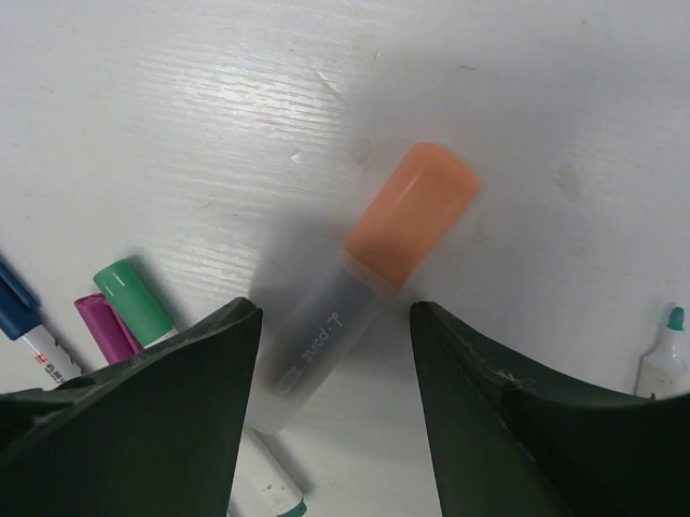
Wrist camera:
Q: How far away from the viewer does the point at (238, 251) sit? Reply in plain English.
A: The distance between the lens and the point at (238, 251) is 14.8 centimeters.
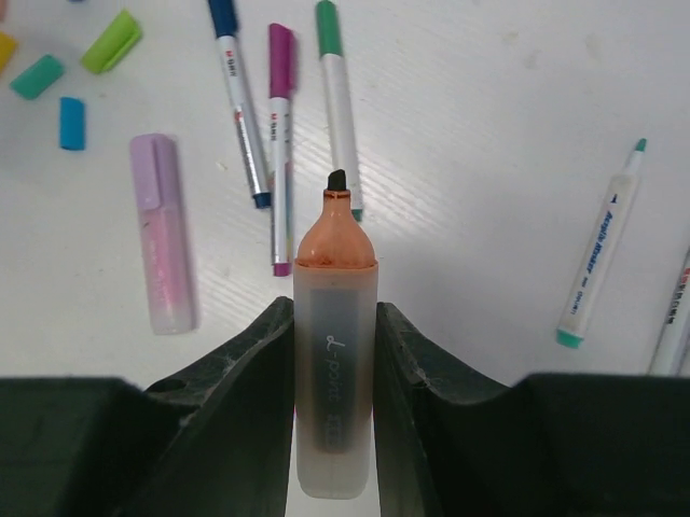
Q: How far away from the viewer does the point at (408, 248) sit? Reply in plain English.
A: The distance between the lens and the point at (408, 248) is 23.4 centimeters.
